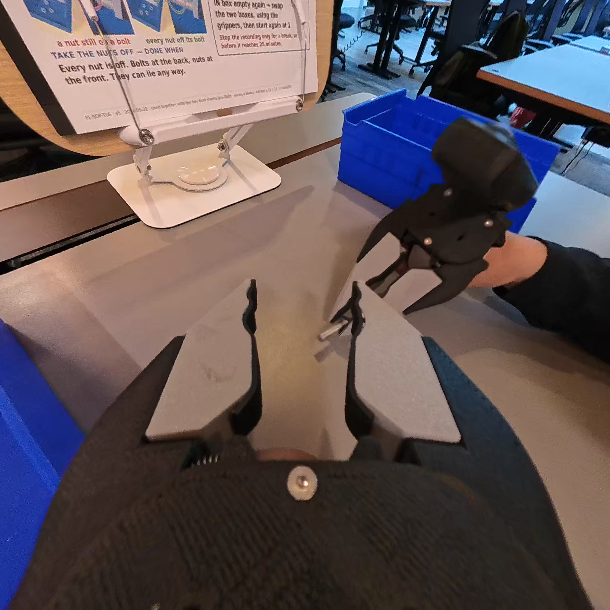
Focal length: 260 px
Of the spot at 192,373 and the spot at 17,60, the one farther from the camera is the spot at 17,60.
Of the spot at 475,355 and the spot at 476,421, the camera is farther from the spot at 475,355.
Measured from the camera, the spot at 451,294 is 20.5 centimeters away.
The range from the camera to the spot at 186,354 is 8.4 centimeters.
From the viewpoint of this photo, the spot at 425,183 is 36.5 centimeters away.
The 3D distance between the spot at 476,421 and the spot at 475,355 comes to 26.6 centimeters.
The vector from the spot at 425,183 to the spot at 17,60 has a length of 41.4 centimeters.
